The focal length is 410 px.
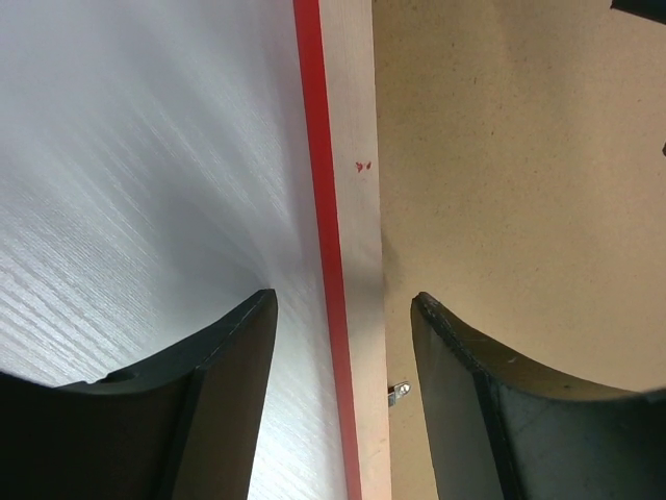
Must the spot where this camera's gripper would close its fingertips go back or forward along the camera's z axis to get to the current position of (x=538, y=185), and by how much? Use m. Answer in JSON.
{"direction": "forward", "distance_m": 0.022}

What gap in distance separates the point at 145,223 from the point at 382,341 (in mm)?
93

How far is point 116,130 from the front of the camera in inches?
4.24

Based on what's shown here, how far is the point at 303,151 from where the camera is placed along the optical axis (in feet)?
0.425

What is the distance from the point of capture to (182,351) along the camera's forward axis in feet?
0.296

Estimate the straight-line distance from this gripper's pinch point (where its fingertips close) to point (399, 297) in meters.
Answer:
0.028

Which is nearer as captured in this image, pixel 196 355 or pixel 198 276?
pixel 196 355

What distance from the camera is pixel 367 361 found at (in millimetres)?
158

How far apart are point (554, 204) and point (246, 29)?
145mm

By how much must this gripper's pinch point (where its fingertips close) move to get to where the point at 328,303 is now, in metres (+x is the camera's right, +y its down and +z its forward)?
(-0.005, 0.001, 0.005)

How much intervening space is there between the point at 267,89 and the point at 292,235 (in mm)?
47

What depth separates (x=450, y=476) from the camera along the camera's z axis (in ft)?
0.308

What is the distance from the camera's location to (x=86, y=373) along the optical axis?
0.130 meters

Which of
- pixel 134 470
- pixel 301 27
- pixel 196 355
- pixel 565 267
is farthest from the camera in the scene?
pixel 565 267

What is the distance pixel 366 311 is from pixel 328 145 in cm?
6.2

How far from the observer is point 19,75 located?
9.6 centimetres

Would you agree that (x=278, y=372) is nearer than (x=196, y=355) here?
No

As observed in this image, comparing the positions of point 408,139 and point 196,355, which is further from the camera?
point 408,139

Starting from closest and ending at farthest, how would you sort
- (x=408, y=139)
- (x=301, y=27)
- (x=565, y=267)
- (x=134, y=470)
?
(x=134, y=470)
(x=301, y=27)
(x=408, y=139)
(x=565, y=267)

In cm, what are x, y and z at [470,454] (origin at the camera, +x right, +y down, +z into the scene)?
(2.6, 4.0, 7.8)

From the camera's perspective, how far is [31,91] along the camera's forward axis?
98 mm

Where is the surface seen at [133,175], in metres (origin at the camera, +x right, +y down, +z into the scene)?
(-0.058, -0.021, 0.114)

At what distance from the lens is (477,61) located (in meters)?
0.139

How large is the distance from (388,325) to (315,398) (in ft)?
0.146

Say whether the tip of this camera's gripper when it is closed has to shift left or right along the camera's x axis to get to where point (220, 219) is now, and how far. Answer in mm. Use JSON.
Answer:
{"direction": "left", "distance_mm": 38}

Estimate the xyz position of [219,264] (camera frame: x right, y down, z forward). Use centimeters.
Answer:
(-3.9, 0.4, 13.3)

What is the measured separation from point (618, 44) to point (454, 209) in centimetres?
9.4
